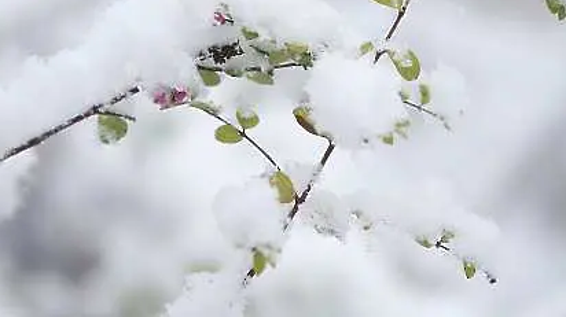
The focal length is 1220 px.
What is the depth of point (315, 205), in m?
0.572
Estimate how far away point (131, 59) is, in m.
0.571
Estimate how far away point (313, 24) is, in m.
0.554
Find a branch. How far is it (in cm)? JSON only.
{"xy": [375, 61], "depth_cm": 56.6}
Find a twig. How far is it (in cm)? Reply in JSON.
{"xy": [245, 137], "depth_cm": 56.4}
